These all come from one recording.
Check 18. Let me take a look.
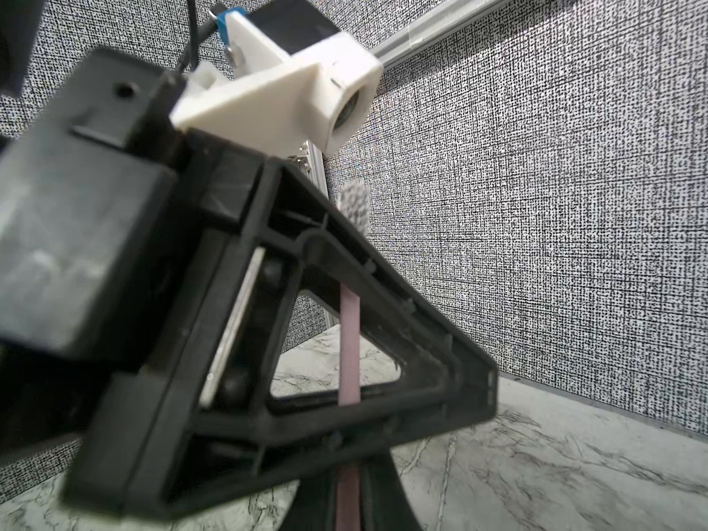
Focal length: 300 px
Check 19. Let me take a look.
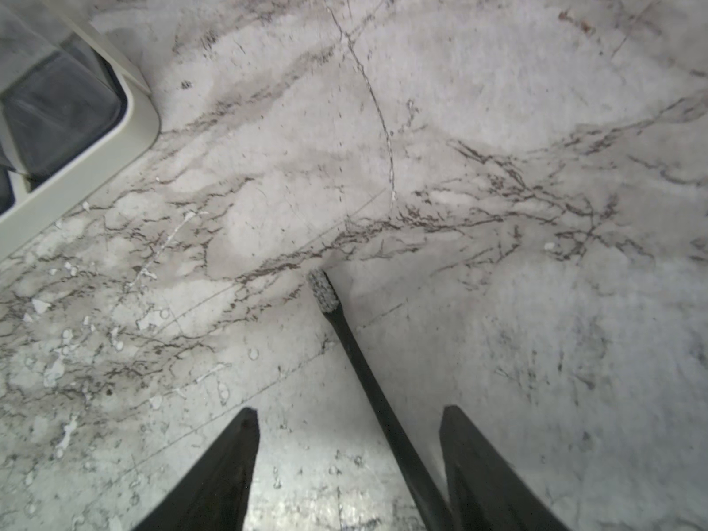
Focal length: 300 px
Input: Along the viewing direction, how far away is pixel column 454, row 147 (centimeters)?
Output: 15.1 cm
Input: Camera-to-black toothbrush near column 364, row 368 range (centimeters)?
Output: 13.6 cm
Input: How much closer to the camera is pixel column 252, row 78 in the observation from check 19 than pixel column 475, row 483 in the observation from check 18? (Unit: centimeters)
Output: 13.1 cm
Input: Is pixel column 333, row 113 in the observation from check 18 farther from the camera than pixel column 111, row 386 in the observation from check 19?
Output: No
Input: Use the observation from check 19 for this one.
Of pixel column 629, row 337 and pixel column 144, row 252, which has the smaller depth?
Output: Pixel column 629, row 337
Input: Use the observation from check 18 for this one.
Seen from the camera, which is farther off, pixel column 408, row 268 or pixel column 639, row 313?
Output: Pixel column 408, row 268
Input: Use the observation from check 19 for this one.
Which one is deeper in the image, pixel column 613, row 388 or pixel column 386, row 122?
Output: Pixel column 386, row 122
